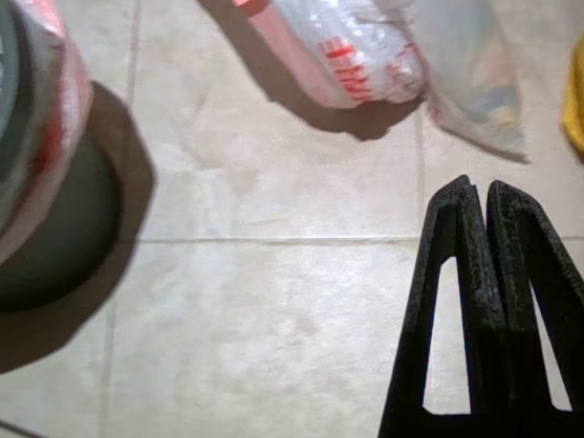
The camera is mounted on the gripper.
Which of the two, point (391,4) or point (168,318), is further from the camera? Answer: point (168,318)
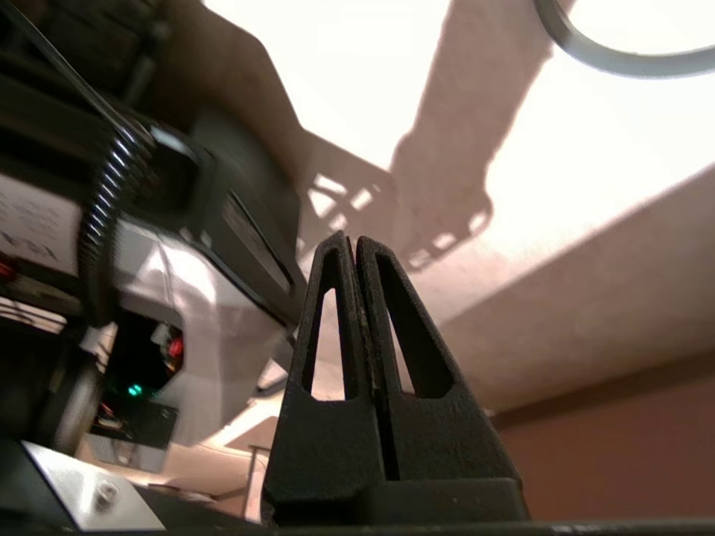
Which of the two, point (465,271) or point (367,197), is further from the camera? Answer: point (465,271)
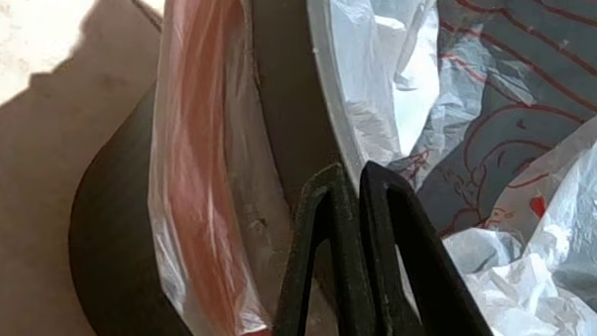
Which of the two, point (311,146) or point (173,176), is further from the camera? Answer: point (173,176)
